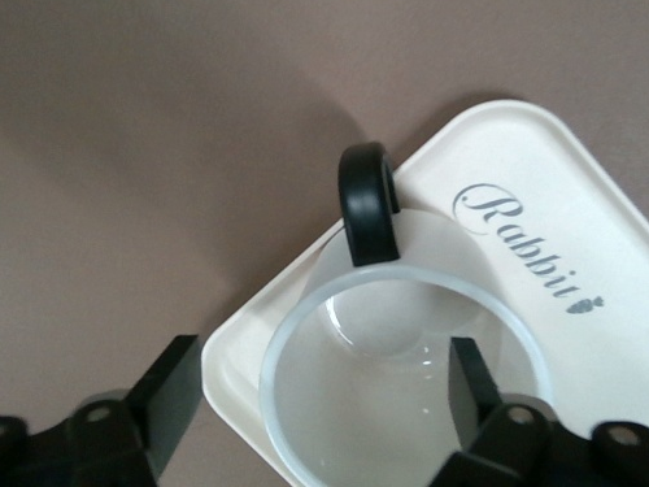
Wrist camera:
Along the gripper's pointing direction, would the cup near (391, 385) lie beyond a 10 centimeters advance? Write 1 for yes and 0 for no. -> 0
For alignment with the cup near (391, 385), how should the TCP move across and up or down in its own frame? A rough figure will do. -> It's 3 centimeters to the right and 4 centimeters down.
